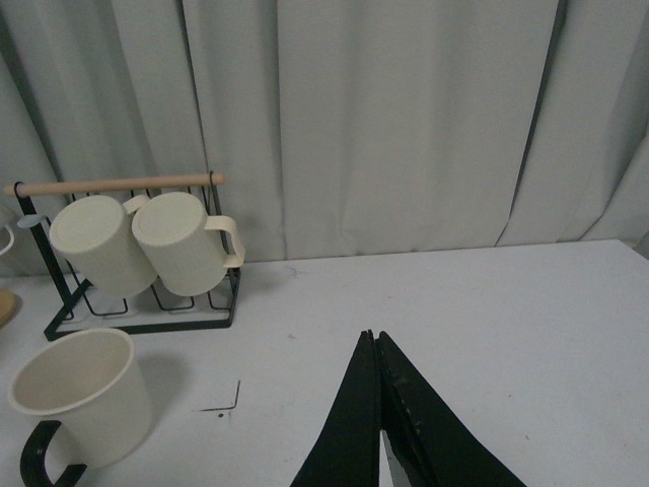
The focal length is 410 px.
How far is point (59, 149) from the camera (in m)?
0.502
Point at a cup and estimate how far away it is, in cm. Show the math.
Location: (82, 388)
Edges: (57, 339), (94, 467)
Size in pixels = √((94 − 57)² + (467 − 339)²) = 133 px
Real size ≈ 11.4 cm
Distance = focal length × real size / size in pixels = 410 × 11.4 / 133 = 35.1 cm
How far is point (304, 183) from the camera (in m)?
0.534
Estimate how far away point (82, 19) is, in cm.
41.7
